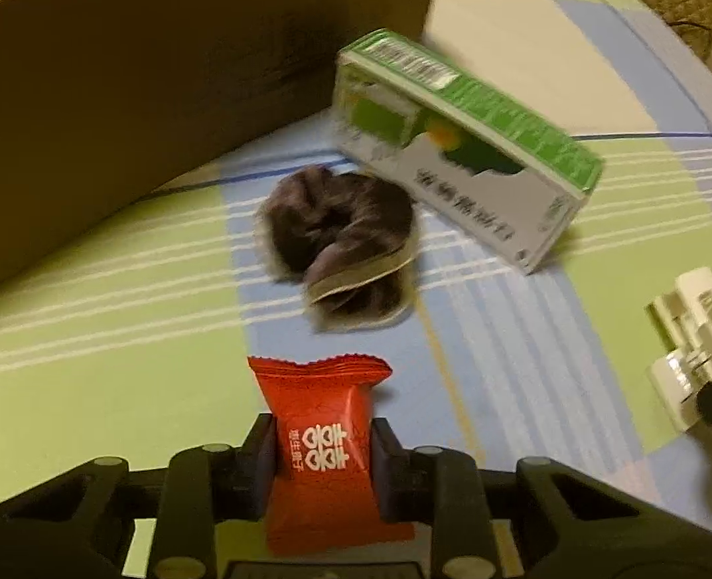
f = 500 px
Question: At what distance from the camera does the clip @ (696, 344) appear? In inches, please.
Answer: 7.0 inches

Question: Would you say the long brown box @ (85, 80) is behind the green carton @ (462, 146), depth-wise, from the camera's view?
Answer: no

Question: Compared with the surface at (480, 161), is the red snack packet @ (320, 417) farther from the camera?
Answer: no

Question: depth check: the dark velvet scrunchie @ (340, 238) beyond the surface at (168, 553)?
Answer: yes

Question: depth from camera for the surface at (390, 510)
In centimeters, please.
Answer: 10.2 centimeters

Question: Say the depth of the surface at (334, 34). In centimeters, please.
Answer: 20.6 centimeters

